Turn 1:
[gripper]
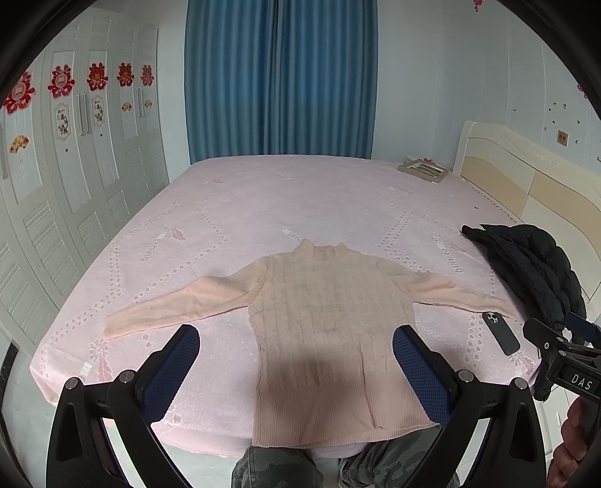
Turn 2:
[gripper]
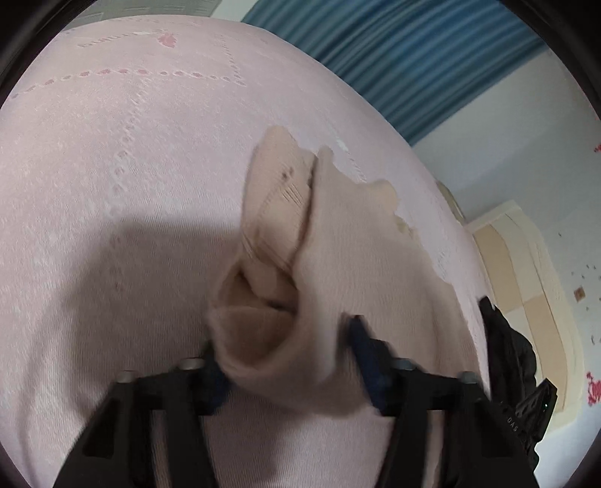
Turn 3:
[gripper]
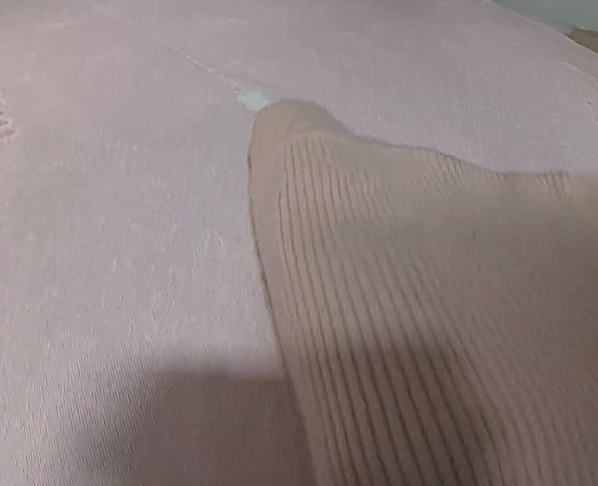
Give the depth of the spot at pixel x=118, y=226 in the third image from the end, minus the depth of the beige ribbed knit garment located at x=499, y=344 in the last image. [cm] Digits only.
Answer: 129.5
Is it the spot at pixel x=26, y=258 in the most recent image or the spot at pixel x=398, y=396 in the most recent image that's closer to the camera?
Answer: spot at pixel x=398, y=396 in the most recent image
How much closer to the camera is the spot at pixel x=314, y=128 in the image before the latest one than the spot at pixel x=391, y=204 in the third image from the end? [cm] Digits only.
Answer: 64.4
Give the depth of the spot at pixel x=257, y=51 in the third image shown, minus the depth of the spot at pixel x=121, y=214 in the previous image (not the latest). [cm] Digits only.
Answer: 38.8
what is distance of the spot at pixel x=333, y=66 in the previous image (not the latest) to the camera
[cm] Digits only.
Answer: 134.1
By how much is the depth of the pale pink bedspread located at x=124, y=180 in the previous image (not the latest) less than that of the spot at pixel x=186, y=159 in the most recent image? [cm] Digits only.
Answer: 20.1
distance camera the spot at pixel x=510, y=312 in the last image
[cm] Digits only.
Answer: 16.9
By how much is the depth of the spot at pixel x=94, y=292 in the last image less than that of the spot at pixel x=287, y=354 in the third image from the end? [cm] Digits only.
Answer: 17.7
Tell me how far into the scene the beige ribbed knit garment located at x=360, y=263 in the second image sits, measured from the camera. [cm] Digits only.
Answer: 18.4
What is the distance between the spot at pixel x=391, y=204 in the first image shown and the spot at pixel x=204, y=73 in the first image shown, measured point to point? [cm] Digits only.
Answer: 212.8
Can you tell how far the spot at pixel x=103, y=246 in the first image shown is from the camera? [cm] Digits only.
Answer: 128.5
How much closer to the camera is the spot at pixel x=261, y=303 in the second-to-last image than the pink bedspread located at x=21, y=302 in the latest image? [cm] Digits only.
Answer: 8.4
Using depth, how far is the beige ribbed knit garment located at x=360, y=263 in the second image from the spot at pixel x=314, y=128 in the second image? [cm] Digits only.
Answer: 24.6
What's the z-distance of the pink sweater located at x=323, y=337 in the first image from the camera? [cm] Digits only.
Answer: 42.1
